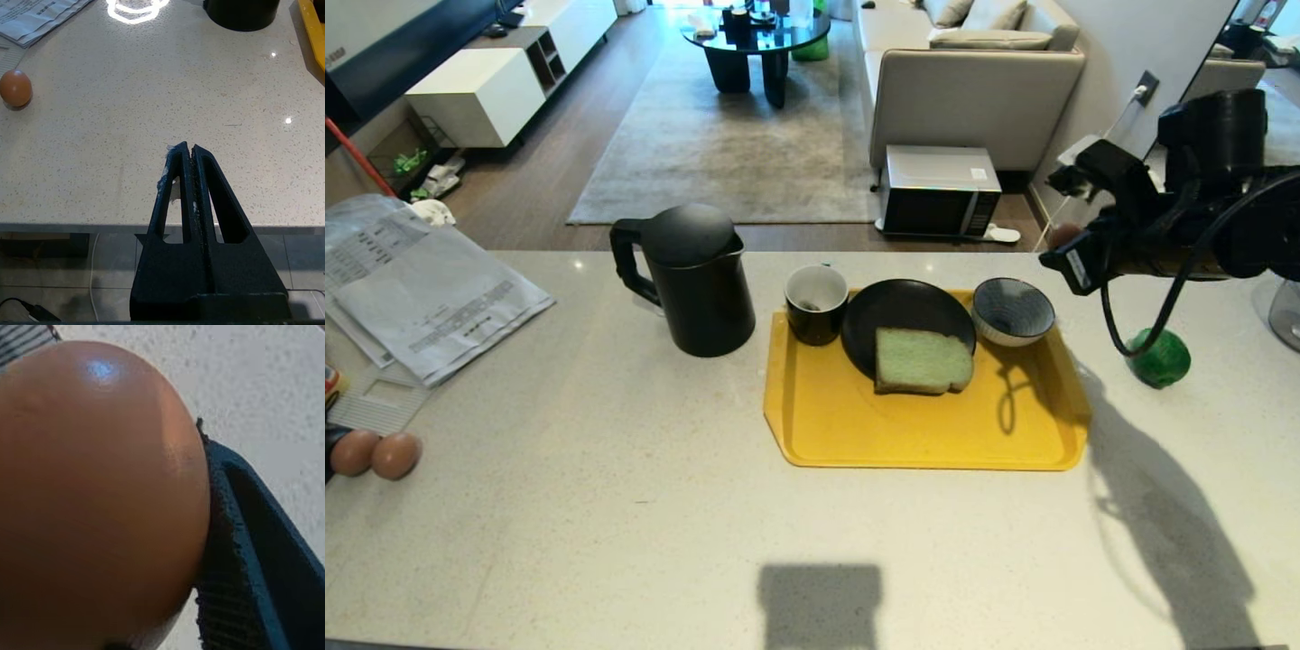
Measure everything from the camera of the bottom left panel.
is the camera less than 9.2 inches away from the point at (195, 348) -> nope
Can you measure the point at (276, 421) to the point at (296, 449), in inches? -> 0.8
Quick check: how far is the point at (284, 444) from the point at (195, 348), in inches? -> 3.0
What depth would a depth sensor at the camera report for the point at (276, 421), in inches? -> 16.0
Find the depth of the point at (284, 444). In inches, please. -> 16.1
